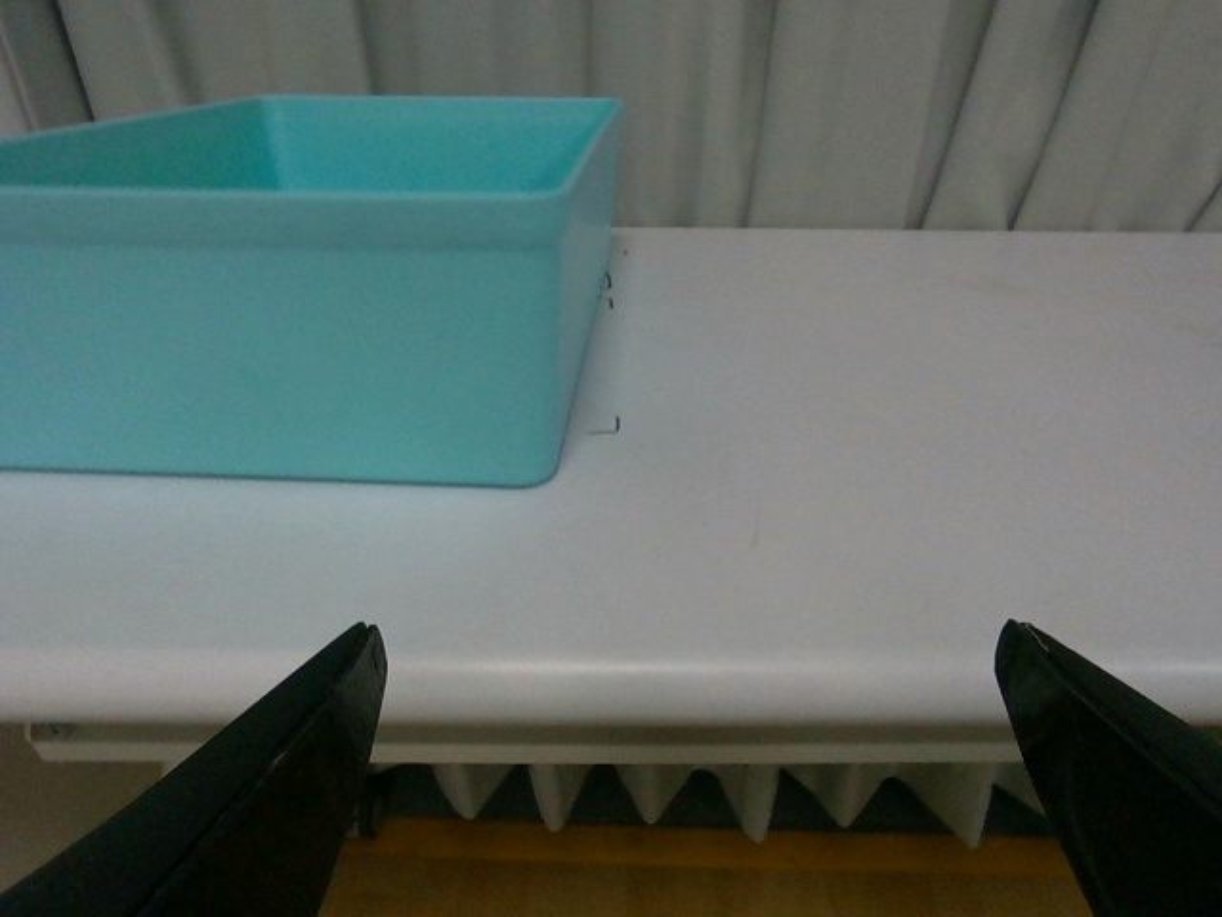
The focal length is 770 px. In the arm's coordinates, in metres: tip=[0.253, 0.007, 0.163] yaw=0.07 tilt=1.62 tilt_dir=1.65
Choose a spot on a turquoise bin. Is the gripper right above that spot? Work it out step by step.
Turquoise bin: at (337, 287)
Spot straight below the gripper: below the image
Gap right in the image ≈ -0.104 m
Gap up in the image ≈ 0.185 m
Image right, in the arm's axes = (cos(yaw), sin(yaw)) = (cos(0.07), sin(0.07)) = (0.998, 0.070)
Image up, in the arm's axes = (-sin(yaw), cos(yaw)) = (-0.070, 0.998)
Move = gap right * image right + gap up * image up = -0.104 * (0.998, 0.070) + 0.185 * (-0.070, 0.998) = (-0.117, 0.177) m
Target = tip + move = (0.253, 0.007) + (-0.117, 0.177) = (0.136, 0.184) m
Distance to move = sqrt((-0.117)^2 + 0.177^2) = 0.212 m
Lined up (within 0.02 m)? 0.212 >= 0.02, so no
